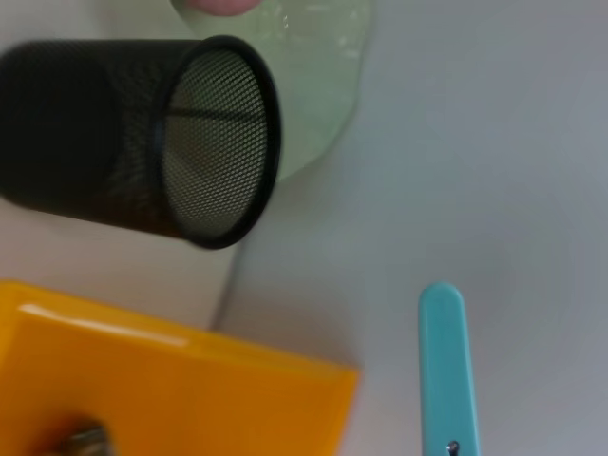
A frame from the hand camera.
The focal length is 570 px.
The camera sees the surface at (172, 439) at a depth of 38.0 centimeters.
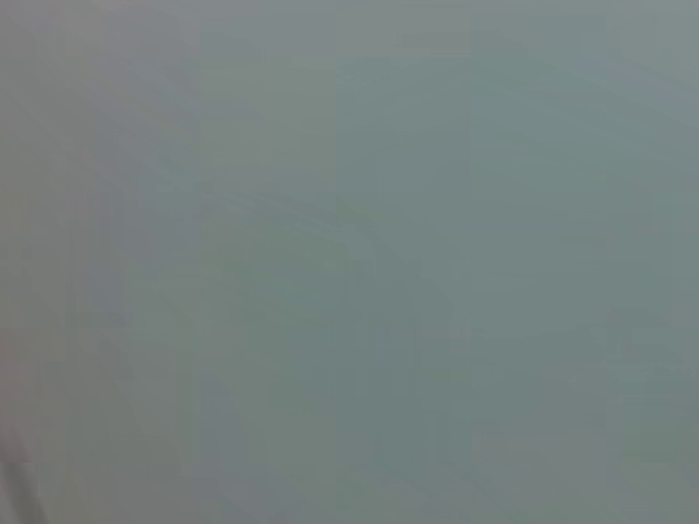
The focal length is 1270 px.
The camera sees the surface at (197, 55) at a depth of 40.1 centimeters.
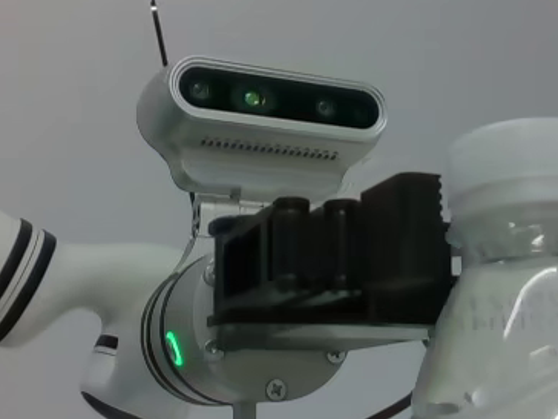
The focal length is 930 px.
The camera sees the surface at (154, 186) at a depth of 77.7 centimeters.
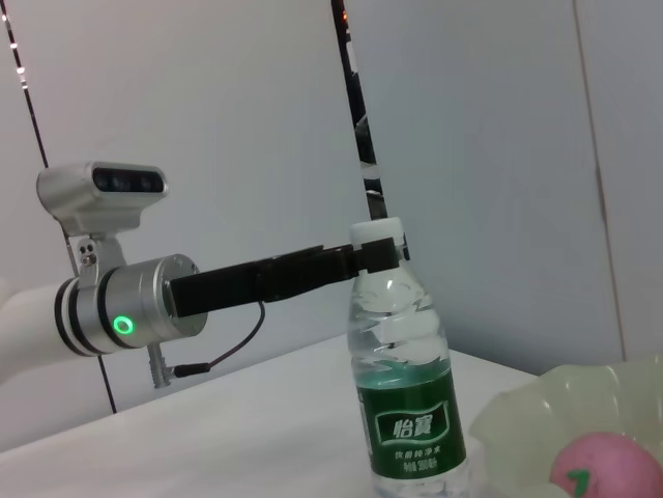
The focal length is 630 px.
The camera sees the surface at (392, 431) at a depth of 36.7 centimeters.
